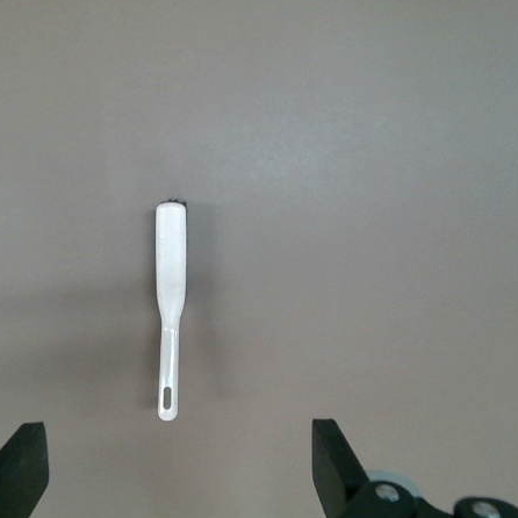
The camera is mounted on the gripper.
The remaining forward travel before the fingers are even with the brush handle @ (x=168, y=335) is 411 millimeters.
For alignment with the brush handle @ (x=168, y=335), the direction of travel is left.
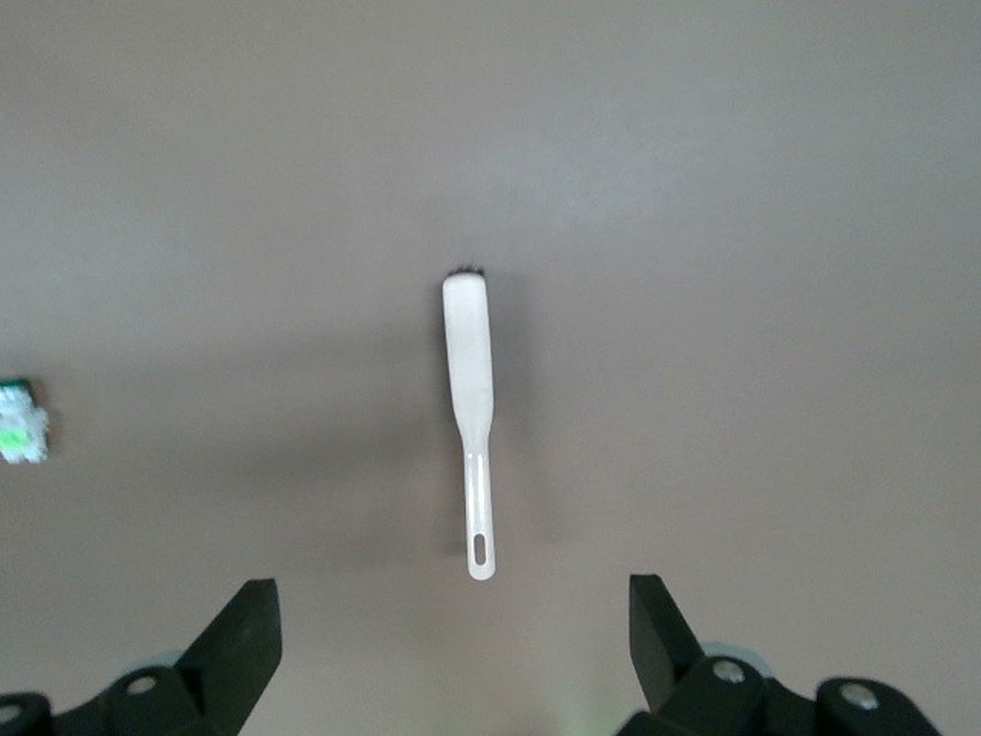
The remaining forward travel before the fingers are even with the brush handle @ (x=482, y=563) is 407 millimeters.
